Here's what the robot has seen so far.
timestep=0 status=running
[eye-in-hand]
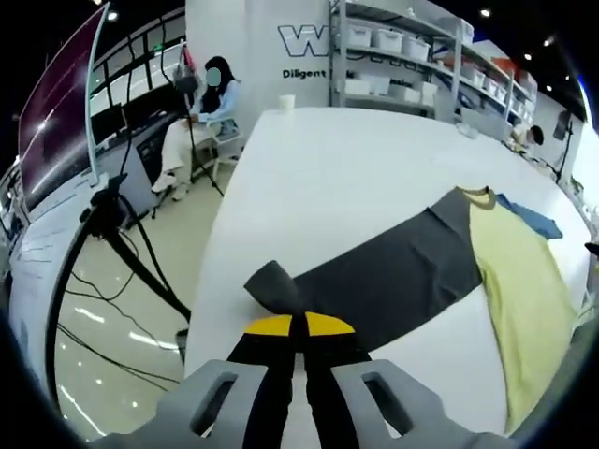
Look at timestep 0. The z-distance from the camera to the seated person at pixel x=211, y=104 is 4.6 ft.
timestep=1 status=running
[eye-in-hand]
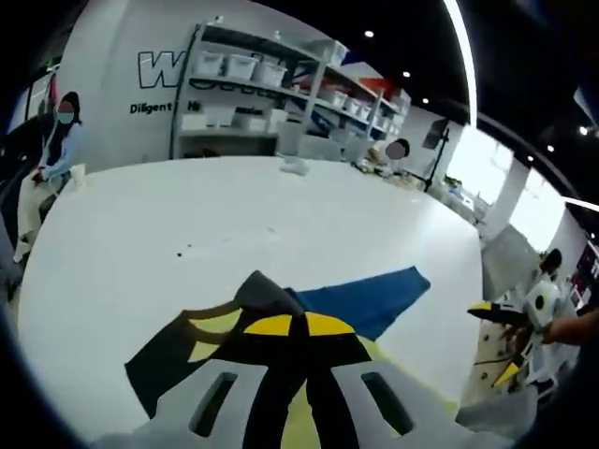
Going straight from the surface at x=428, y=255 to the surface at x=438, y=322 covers 1.0 ft.
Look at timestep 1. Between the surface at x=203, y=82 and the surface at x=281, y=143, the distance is 4.3 ft.
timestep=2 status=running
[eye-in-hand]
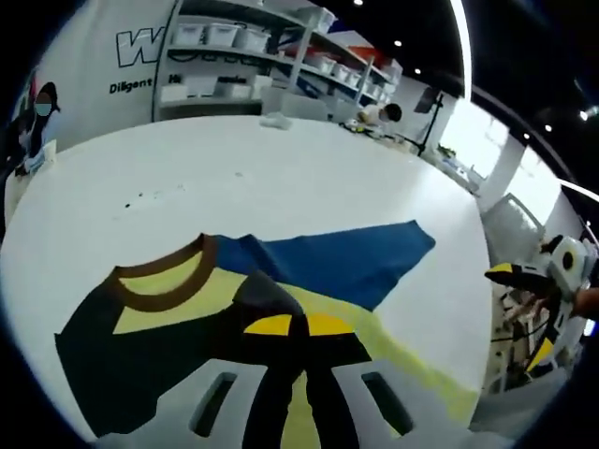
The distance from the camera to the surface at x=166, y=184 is 1.0 ft.
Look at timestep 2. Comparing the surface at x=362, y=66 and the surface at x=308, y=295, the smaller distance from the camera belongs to the surface at x=308, y=295.
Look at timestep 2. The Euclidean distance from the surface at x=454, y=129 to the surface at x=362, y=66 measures 10.3 ft.
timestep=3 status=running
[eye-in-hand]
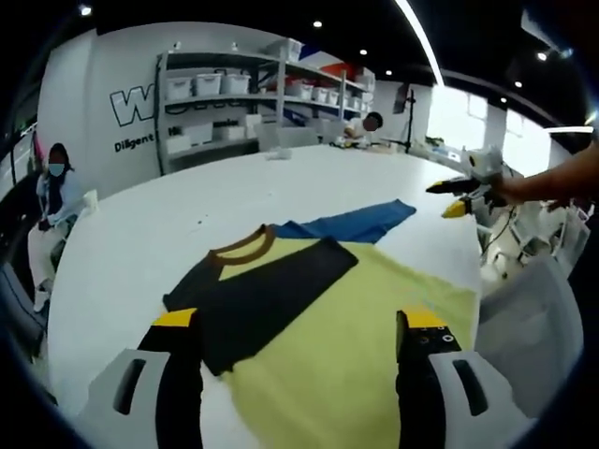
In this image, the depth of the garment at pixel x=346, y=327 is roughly 0.7 ft.
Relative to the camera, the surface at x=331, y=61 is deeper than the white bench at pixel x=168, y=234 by 9.8 ft.
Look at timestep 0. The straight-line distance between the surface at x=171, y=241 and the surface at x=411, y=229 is 5.1 ft.
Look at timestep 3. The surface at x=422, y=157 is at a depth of 8.7 ft.
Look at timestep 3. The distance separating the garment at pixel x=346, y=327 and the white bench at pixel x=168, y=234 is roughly 1.3 ft.
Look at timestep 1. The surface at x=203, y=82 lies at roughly 5.5 ft from the camera.
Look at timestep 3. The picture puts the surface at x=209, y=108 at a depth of 7.0 ft.
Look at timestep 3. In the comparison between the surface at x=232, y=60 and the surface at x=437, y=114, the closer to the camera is the surface at x=232, y=60.
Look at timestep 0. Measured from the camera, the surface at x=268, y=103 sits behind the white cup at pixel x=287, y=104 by 4.8 ft.
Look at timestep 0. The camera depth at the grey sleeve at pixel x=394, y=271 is 0.7 ft.
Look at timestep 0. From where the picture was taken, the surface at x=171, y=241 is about 4.2 ft away.
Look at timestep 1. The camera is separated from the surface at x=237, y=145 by 7.8 ft.
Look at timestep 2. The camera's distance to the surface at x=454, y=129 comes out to 12.3 ft.
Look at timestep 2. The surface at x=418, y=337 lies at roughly 0.6 ft from the camera.
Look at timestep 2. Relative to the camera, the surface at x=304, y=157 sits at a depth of 1.8 ft.
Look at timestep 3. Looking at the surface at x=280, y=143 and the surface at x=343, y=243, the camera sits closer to the surface at x=343, y=243.
